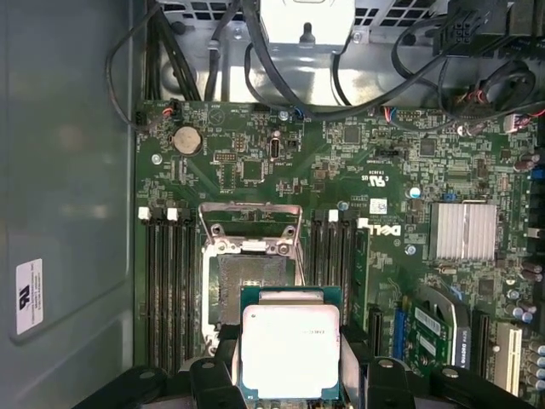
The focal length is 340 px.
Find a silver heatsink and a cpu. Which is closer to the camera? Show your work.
Silver heatsink: pixel (463, 231), depth ≈ 24.8 cm
Cpu: pixel (290, 348), depth ≈ 14.1 cm
Compare the depths: 14.1 < 24.8
Closer: cpu
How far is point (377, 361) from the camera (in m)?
0.110
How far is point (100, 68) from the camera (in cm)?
20.2
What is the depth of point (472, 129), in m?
0.252
